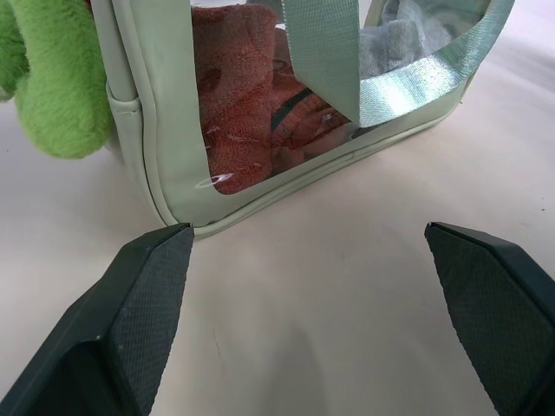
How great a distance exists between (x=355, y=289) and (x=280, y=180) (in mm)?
67

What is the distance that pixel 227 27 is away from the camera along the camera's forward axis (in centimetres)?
13.9

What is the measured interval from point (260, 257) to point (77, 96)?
0.311 feet

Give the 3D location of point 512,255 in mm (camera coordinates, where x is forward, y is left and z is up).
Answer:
(73, -50, -10)

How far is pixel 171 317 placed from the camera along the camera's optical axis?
80 millimetres

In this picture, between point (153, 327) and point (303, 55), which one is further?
point (303, 55)

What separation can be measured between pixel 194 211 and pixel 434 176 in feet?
0.487

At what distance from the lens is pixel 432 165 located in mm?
219

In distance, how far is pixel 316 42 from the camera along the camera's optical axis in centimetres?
11.6

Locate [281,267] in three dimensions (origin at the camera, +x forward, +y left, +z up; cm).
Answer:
(15.6, -0.1, -2.6)

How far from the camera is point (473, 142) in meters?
0.242

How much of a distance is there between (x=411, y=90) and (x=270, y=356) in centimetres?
13.5

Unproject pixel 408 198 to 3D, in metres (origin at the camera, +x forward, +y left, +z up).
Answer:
(0.196, -0.074, 0.006)

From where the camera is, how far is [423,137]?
237 mm

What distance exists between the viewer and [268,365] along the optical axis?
0.126m

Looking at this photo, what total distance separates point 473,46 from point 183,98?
160 millimetres

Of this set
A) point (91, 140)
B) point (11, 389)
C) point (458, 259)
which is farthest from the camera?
point (91, 140)

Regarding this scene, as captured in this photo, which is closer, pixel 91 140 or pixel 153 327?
pixel 153 327

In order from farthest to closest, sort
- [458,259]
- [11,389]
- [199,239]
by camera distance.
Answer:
[199,239], [458,259], [11,389]

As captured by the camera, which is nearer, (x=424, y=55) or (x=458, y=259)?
(x=458, y=259)

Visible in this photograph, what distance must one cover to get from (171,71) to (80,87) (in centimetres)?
2.9

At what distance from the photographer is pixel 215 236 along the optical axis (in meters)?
0.163

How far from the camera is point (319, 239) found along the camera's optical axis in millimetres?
168
